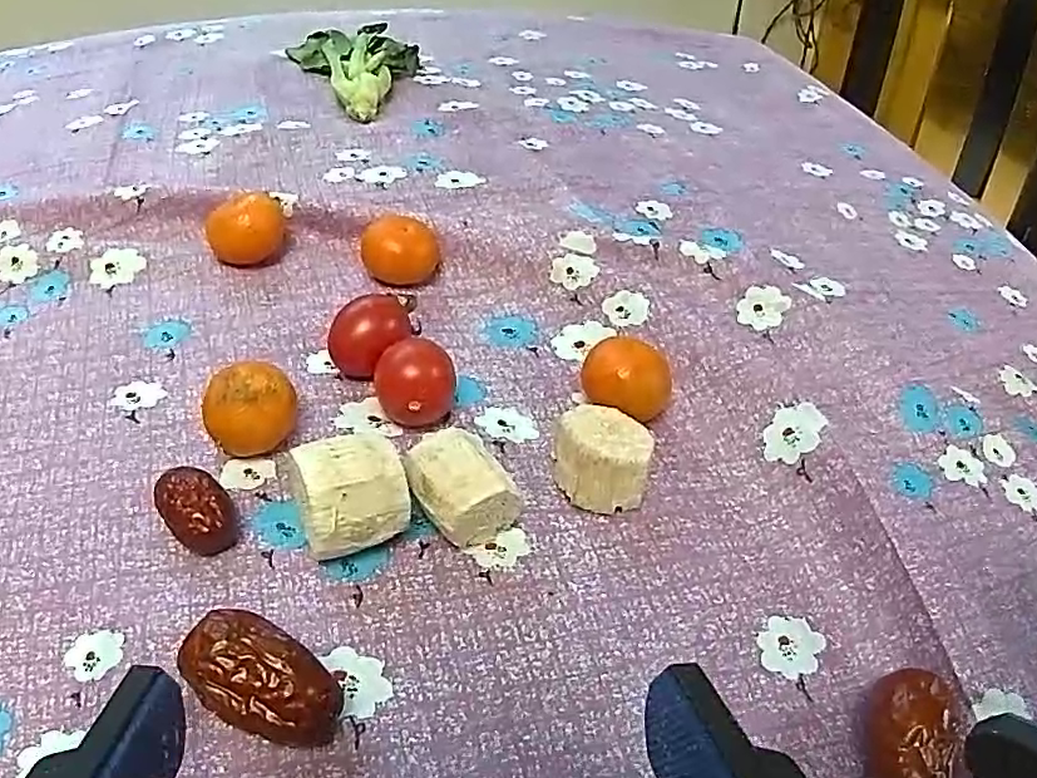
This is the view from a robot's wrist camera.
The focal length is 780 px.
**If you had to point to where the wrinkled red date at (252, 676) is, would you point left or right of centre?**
left

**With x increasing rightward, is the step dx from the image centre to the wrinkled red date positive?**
no

